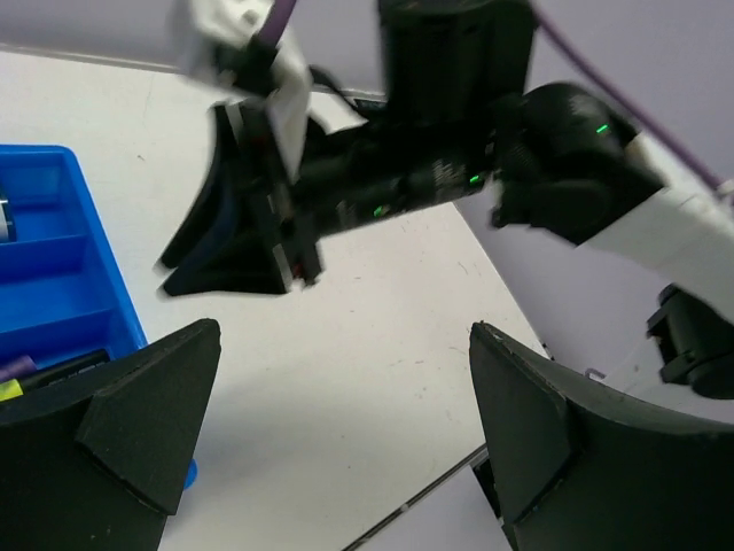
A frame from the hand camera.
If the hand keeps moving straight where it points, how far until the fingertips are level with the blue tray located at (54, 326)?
Moving straight along its axis, the tool tip reaches the level of the blue tray located at (54, 326) after 12.9 centimeters.
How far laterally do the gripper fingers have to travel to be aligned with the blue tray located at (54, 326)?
To be in line with the blue tray located at (54, 326), the fingertips should slide 25.8 centimeters left.
